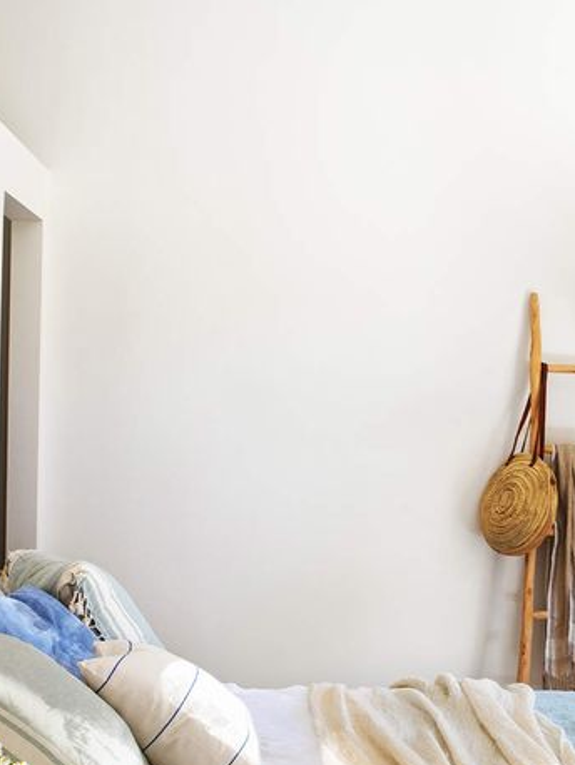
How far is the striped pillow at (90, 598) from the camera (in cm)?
331.6
